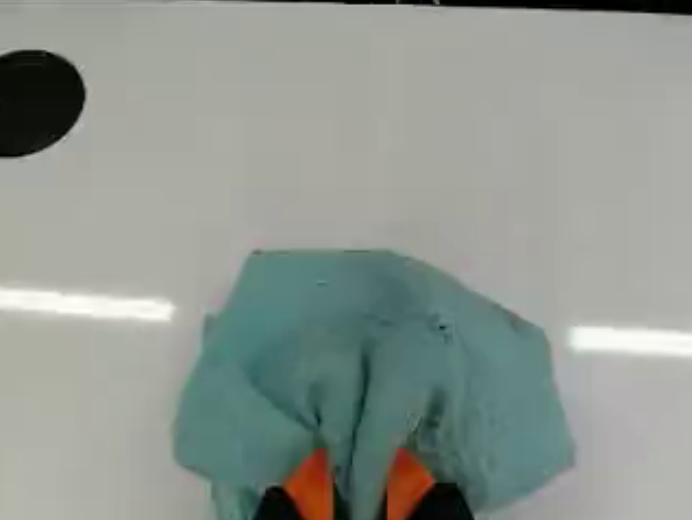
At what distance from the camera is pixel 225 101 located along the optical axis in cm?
38.3

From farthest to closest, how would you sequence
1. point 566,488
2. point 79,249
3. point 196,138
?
point 196,138
point 79,249
point 566,488

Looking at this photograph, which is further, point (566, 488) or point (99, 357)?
point (99, 357)

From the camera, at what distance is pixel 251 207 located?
34.3cm

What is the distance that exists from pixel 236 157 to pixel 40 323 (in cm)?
15.8

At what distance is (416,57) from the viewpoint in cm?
40.0

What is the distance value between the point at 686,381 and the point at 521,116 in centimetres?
20.1

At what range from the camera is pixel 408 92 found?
1.266ft

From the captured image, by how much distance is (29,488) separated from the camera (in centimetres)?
26.1

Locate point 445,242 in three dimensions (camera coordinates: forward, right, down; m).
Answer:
(0.331, 0.061, -0.009)

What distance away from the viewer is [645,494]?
256 millimetres

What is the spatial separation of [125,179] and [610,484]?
13.52 inches

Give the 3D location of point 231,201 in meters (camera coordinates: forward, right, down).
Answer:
(0.346, -0.072, -0.035)

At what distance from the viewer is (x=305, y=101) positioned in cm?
38.3

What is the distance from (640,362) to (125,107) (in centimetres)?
36.5

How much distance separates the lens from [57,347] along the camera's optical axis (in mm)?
300

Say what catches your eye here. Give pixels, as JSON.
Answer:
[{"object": "green towel", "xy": [379, 329]}]

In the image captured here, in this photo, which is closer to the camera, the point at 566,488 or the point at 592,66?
the point at 566,488
